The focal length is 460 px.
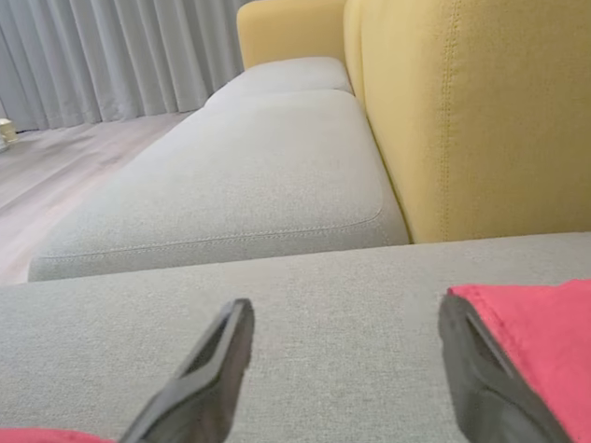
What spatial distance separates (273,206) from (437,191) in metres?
0.23

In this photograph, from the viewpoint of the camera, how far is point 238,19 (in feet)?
9.32

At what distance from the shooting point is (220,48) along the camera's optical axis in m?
3.75

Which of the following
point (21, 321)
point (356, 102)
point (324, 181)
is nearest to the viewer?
point (21, 321)

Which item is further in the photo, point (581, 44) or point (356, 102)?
point (356, 102)

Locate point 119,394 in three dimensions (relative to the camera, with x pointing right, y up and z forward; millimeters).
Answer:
(-117, -115, 303)

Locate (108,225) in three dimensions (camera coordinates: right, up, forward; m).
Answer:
(-0.274, -0.007, 0.710)

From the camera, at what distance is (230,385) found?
88 mm

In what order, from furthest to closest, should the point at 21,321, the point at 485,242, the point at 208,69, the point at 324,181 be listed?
the point at 208,69 > the point at 324,181 > the point at 485,242 > the point at 21,321

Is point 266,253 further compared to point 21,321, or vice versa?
point 266,253

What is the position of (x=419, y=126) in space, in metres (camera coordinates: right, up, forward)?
(0.157, 0.120, 0.584)

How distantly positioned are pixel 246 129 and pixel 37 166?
7.105 ft

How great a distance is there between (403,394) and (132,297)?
278 millimetres

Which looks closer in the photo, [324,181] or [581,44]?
[581,44]

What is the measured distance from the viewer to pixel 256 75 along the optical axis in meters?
2.29

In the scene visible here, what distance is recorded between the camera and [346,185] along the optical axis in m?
0.72

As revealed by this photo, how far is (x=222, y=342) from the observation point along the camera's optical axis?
0.301ft

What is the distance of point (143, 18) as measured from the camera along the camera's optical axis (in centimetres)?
368.3

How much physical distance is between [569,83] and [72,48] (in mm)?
4040

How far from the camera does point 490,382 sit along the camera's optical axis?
0.08 m

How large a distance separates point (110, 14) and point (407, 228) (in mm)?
3692

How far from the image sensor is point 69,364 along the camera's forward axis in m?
0.34

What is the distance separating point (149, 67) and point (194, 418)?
13.426 feet
